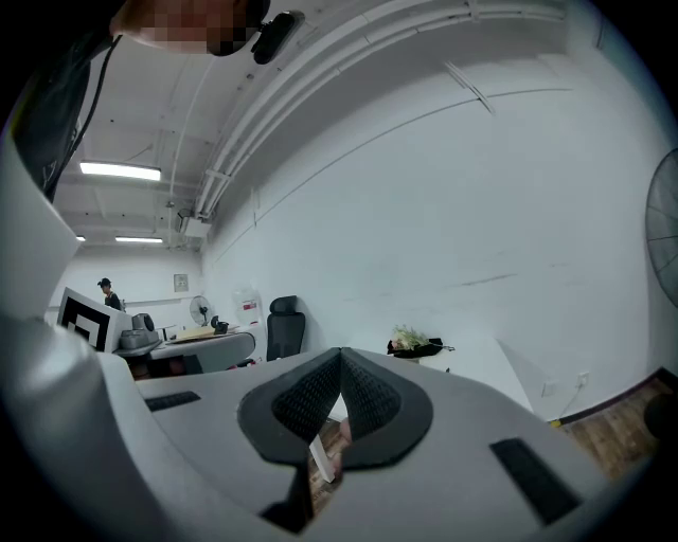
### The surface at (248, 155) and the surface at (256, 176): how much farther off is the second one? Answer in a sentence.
That's about 63.4 cm.

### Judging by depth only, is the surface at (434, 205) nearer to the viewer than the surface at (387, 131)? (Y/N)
Y

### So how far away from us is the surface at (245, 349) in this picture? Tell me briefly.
Roughly 14.0 cm.

